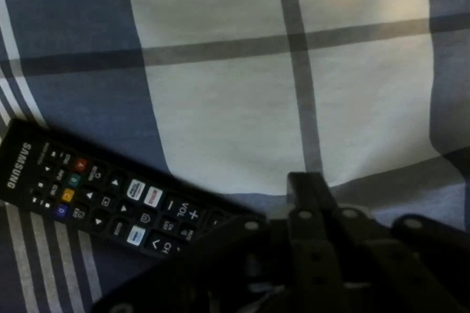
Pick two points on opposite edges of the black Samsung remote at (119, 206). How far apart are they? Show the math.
Actual size: about 4.4 cm
Edge pixels: (107, 237), (136, 163)
Size in the image = sqrt((136 - 107)^2 + (237 - 163)^2) = 79 px
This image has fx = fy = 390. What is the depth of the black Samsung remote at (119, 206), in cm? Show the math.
Distance = focal length * actual size / size in the image = 390 * 4.4 / 79 = 21.7 cm
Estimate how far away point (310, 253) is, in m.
0.099
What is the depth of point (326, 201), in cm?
13.8
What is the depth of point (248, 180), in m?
0.211
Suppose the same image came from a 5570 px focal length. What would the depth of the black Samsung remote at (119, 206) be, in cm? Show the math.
Distance = focal length * actual size / size in the image = 5570 * 4.4 / 79 = 310.2 cm
